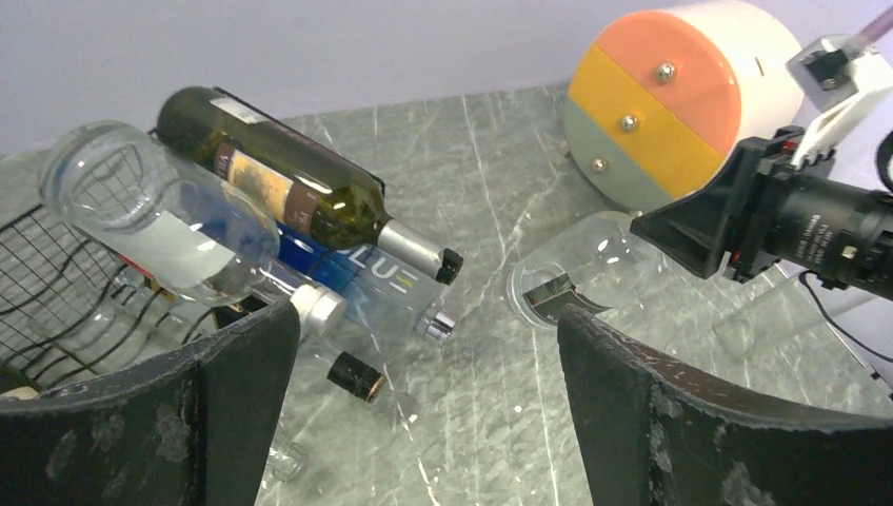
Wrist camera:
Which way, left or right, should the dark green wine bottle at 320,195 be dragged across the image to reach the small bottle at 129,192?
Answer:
Left
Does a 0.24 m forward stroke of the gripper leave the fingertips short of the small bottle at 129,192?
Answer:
No
